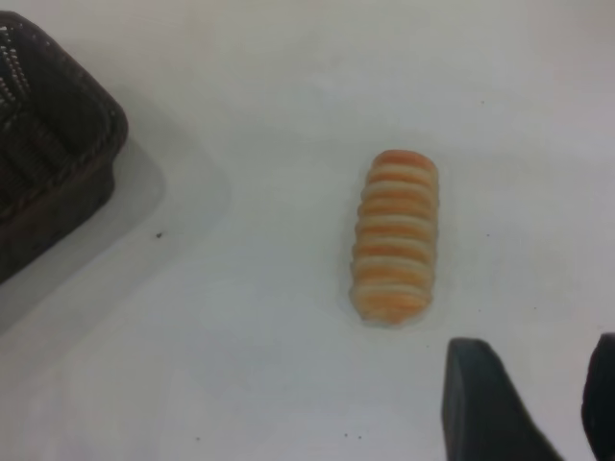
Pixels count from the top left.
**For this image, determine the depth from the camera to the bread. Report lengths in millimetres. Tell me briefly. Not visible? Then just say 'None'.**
The camera is 439 mm from the bread.

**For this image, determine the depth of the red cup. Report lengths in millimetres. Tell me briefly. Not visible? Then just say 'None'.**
None

